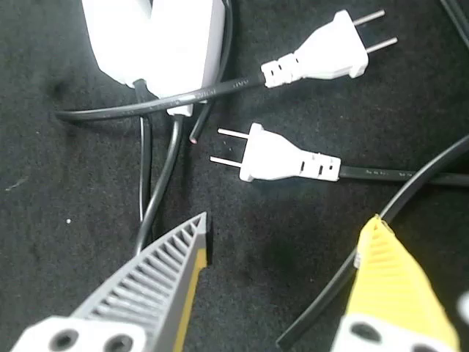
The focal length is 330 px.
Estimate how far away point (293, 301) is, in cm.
13.6
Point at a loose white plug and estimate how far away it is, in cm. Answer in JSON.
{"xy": [283, 156], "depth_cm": 13.7}
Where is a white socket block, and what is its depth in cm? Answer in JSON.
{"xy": [154, 37], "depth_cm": 15.2}
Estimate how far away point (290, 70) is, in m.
0.135
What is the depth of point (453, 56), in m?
0.129
